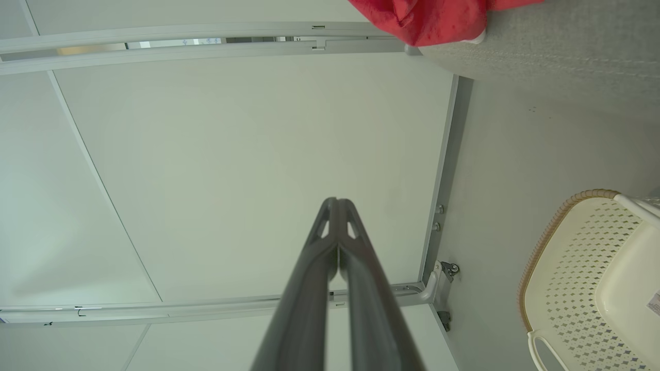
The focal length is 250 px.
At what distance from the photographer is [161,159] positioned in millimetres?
812

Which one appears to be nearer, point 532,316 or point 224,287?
point 532,316

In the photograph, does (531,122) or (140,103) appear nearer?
(531,122)

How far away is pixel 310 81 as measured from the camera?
2.425ft

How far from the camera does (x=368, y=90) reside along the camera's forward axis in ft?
2.491

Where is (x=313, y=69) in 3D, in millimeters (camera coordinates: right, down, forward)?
(-37, -340, 726)

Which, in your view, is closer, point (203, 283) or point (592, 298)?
point (592, 298)

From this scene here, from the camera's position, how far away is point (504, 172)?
670mm

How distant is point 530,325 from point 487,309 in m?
0.409

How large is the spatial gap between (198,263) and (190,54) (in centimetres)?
76.5

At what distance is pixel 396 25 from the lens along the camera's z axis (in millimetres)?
219

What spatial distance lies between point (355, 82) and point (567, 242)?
0.617 metres

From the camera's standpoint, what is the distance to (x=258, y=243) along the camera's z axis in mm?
984

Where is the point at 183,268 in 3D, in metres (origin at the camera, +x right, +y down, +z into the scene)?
(-0.581, 0.334, 1.018)

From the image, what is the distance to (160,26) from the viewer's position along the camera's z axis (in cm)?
65.3

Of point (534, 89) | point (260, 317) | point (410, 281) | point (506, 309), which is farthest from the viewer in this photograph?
point (410, 281)

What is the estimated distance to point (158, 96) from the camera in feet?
2.395

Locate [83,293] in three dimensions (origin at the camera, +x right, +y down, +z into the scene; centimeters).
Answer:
(-105.6, 46.6, 105.3)

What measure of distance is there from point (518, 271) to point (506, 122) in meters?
0.390

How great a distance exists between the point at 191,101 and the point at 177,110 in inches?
2.10

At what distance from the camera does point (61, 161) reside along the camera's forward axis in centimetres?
79.0

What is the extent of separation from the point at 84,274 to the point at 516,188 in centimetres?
157.5

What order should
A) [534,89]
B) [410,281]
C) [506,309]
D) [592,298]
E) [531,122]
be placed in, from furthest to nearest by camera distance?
1. [410,281]
2. [506,309]
3. [531,122]
4. [592,298]
5. [534,89]
